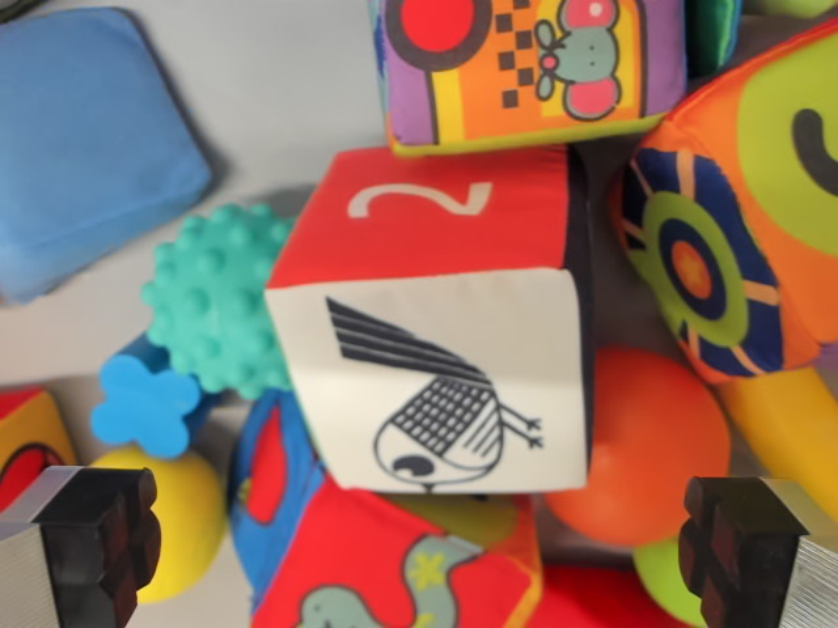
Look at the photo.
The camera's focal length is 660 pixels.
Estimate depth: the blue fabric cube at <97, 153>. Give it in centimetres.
The camera is 22.8 centimeters from the blue fabric cube at <97, 153>.
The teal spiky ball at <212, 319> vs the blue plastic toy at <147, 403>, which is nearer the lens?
It looks like the teal spiky ball is nearer.
